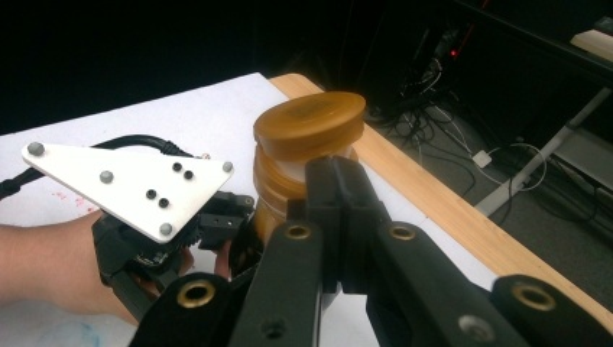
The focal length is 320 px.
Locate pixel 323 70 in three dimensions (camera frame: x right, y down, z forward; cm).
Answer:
(8.5, -51.3, 156.3)

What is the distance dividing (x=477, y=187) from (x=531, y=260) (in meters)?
1.25

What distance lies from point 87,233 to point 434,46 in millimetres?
1834

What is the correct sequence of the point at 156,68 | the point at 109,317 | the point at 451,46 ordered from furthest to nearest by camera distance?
the point at 451,46
the point at 156,68
the point at 109,317

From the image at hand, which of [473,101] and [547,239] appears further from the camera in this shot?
[473,101]

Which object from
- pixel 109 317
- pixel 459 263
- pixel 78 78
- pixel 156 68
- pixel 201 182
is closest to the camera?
pixel 201 182

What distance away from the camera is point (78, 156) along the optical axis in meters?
0.14

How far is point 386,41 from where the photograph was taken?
146.8 cm

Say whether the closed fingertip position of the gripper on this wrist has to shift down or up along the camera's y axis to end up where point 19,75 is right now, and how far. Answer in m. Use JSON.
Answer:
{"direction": "up", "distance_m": 0.240}

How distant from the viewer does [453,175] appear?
1.57 meters

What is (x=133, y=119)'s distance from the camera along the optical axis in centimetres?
45.4

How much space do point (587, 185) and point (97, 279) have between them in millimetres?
2196

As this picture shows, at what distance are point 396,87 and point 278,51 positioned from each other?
0.64 m

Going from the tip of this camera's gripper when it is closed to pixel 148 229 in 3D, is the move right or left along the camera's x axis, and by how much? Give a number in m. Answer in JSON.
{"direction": "left", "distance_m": 0.081}

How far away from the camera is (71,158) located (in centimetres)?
13.6

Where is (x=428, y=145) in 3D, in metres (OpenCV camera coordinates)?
(0.666, -0.151, 1.705)

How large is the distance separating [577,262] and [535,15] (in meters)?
1.16

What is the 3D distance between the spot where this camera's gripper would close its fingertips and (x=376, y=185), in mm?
338

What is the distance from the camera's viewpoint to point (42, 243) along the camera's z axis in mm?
207

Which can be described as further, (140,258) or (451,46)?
(451,46)

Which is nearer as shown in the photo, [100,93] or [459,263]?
[459,263]

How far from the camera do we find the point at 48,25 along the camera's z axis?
2.395ft

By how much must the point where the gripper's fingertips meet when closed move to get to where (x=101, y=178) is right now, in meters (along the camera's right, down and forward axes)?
(-0.099, -0.004, 0.026)

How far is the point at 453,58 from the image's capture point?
181.7 centimetres

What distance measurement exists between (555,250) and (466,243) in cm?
128.9

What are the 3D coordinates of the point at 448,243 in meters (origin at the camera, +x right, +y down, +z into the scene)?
(0.178, 0.088, 0.389)

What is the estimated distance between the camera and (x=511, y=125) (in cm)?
159.1
